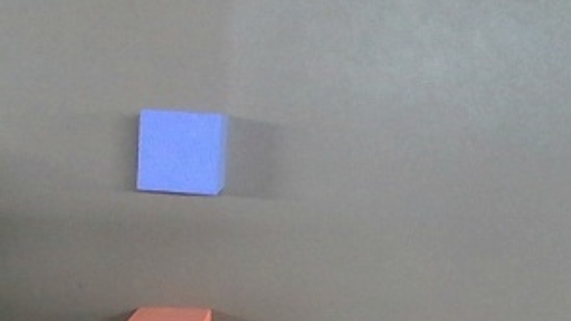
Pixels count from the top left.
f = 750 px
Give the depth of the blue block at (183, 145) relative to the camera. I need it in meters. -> 0.55
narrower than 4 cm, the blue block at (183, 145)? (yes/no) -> no
